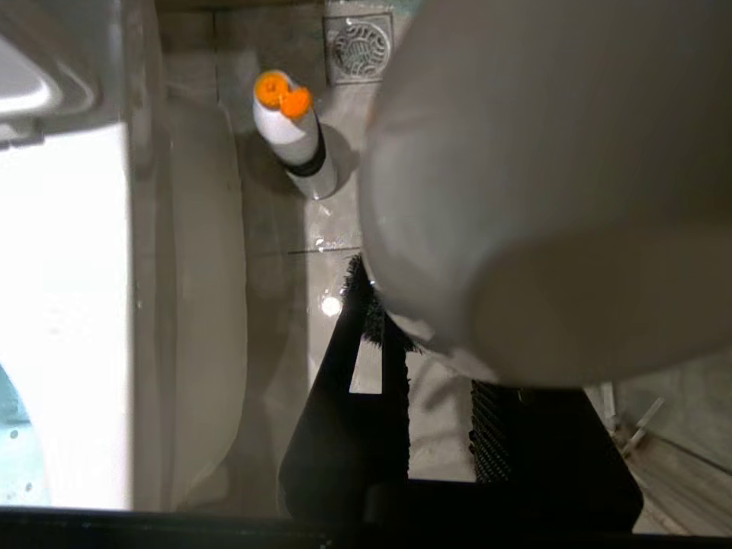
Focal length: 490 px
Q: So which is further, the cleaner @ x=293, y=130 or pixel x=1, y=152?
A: Between pixel x=1, y=152 and the cleaner @ x=293, y=130, the one that lies farther from the camera is the cleaner @ x=293, y=130.
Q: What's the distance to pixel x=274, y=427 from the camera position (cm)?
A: Along the camera's viewing axis, pixel x=274, y=427 is 67.3 centimeters out.
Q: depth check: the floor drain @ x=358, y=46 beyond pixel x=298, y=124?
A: Yes
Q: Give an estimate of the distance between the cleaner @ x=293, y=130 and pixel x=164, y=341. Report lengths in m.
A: Pixel x=164, y=341 lies at a distance from the cleaner @ x=293, y=130 of about 0.237 meters.
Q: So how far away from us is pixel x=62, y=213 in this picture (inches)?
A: Pixel x=62, y=213 sits 11.1 inches from the camera.
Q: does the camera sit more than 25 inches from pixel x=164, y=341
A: No
